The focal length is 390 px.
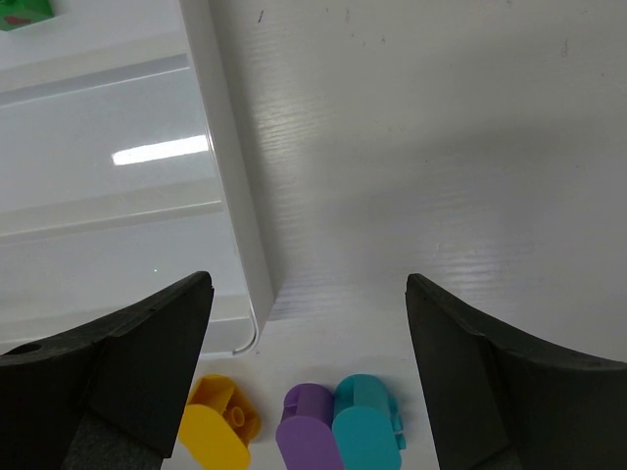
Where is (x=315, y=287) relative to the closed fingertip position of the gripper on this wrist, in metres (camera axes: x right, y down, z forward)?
(0.002, 0.016, 0.099)

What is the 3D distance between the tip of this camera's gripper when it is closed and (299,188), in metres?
0.093

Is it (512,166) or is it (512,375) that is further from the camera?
(512,166)

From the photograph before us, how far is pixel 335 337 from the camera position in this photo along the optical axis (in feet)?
0.848

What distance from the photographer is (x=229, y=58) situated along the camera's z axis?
0.695 ft

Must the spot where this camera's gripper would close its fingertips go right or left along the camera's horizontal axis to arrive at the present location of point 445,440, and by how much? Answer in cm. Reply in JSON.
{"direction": "right", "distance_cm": 3.9}

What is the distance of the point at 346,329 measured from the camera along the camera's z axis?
0.256 metres

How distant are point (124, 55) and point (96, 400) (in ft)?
0.666

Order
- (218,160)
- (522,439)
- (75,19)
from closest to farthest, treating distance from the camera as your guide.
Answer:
(522,439), (218,160), (75,19)

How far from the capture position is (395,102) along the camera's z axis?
21.1 centimetres

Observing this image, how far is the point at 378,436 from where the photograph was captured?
0.789 feet

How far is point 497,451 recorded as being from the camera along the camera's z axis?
0.073m

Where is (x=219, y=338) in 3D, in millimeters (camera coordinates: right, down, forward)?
(-63, 66, 238)

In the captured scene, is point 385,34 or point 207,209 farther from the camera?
point 207,209

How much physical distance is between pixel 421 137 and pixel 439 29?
0.055m

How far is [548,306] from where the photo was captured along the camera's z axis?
237 millimetres

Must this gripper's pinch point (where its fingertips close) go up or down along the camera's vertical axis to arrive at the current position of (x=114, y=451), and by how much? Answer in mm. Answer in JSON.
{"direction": "down", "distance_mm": 28}

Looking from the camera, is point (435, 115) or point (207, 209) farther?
point (207, 209)

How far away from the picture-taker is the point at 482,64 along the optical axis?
20.1 centimetres

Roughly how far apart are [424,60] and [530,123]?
2.65 inches

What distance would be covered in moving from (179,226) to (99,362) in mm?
174

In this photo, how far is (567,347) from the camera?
24.4 cm

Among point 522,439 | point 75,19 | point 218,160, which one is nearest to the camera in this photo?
point 522,439

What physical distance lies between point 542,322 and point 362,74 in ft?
0.615

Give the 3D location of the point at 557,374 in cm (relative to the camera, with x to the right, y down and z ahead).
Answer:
(3.3, 2.0, 5.3)

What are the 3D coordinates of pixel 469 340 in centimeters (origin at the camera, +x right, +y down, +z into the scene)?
(3.2, 2.4, 8.4)

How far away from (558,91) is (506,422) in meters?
0.196
